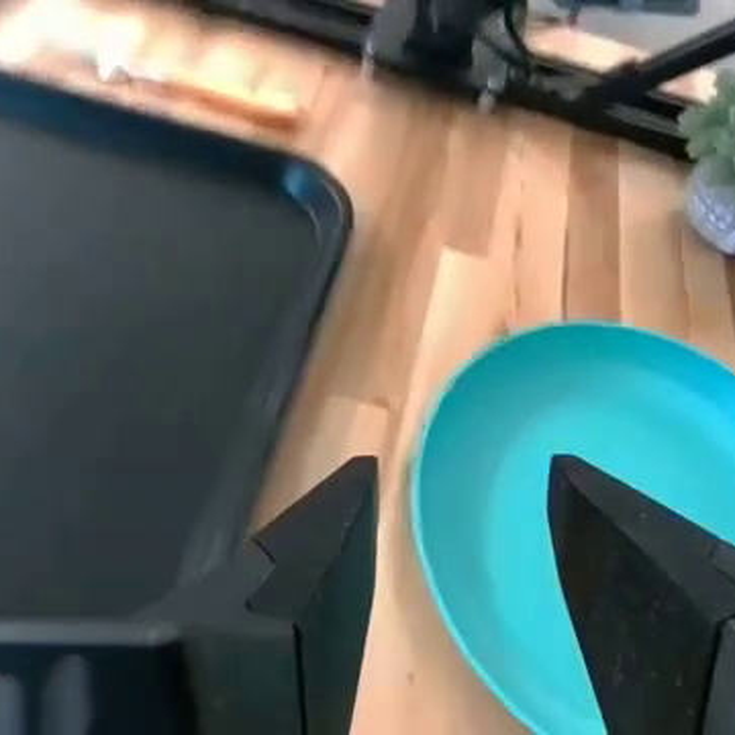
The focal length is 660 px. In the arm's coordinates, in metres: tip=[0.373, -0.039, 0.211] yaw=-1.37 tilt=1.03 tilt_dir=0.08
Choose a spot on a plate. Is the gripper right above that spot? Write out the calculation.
Plate: at (599, 390)
Going straight down, the gripper lands: below the picture
Gap right in the picture ≈ 0.150 m
Gap up in the picture ≈ 0.193 m
Picture right, in the arm's axes = (cos(yaw), sin(yaw)) = (cos(-1.37), sin(-1.37)) = (0.199, -0.980)
Picture up, in the arm's axes = (-sin(yaw), cos(yaw)) = (0.980, 0.199)
Move = gap right × picture right + gap up × picture up = 0.150 × (0.199, -0.980) + 0.193 × (0.980, 0.199) = (0.219, -0.109) m
New position = tip + move = (0.373, -0.039) + (0.219, -0.109) = (0.592, -0.148) m
Distance to move = √(0.219² + (-0.109)²) = 0.245 m
Lined up (within 0.02 m)? 0.245 ≥ 0.02, so no
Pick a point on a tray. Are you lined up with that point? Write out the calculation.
Tray: at (45, 258)
Going straight down, the gripper lands: below the picture
Gap right in the picture ≈ -0.191 m
Gap up in the picture ≈ 0.245 m
Picture right, in the arm's axes = (cos(yaw), sin(yaw)) = (cos(-1.37), sin(-1.37)) = (0.199, -0.980)
Picture up, in the arm's axes = (-sin(yaw), cos(yaw)) = (0.980, 0.199)
Move = gap right × picture right + gap up × picture up = -0.191 × (0.199, -0.980) + 0.245 × (0.980, 0.199) = (0.202, 0.236) m
New position = tip + move = (0.373, -0.039) + (0.202, 0.236) = (0.575, 0.197) m
Distance to move = √(0.202² + 0.236²) = 0.311 m
Lined up (within 0.02 m)? 0.311 ≥ 0.02, so no
